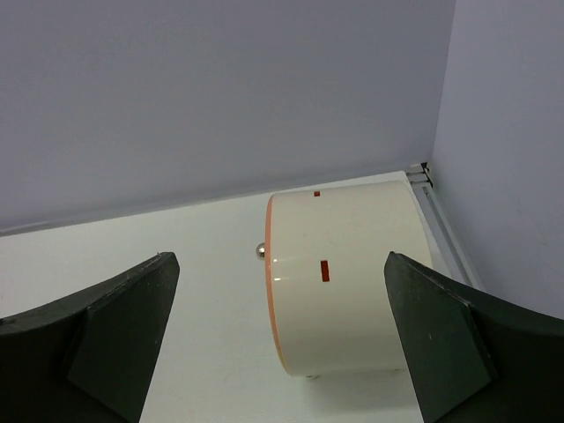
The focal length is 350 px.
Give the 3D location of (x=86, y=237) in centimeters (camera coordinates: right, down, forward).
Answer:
(-45.5, 6.5, 81.7)

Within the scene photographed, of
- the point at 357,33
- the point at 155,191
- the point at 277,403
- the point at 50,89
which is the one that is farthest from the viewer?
the point at 155,191

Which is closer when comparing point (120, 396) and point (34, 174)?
point (120, 396)

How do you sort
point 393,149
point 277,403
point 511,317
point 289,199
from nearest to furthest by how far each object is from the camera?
point 511,317
point 289,199
point 277,403
point 393,149

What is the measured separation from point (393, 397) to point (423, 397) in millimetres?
430

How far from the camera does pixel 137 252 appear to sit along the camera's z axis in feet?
2.47

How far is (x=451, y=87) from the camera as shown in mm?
616

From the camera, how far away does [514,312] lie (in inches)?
3.17

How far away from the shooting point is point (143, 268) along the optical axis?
0.398 feet

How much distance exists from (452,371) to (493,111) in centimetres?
51.9

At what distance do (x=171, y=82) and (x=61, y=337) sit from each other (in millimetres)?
637

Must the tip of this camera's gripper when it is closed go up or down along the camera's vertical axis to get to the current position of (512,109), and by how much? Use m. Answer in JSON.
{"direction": "up", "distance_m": 0.153}

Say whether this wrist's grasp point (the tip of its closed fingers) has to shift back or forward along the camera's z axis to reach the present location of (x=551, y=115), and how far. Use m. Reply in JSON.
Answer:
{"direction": "forward", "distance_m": 0.236}

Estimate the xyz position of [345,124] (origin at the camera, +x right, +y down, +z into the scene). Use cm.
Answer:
(13.6, -17.5, 71.3)

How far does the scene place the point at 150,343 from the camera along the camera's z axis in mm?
120

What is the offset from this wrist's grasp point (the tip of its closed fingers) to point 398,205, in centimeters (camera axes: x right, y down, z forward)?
(12.4, -2.5, 21.0)

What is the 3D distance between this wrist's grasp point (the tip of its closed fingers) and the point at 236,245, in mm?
572

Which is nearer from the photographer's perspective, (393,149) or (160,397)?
(160,397)

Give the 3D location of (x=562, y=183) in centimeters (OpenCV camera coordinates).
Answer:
(31.7, -3.0, 38.4)

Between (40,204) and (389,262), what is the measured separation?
3.141ft

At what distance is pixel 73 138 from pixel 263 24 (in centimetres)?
45.7

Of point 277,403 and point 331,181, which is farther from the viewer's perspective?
point 331,181

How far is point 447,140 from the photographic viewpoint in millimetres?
675

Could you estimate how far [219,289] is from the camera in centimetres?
64.6

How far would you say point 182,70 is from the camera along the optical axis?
61.7 cm

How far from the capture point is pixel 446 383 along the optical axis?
0.302 ft

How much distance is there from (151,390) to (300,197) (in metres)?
0.40
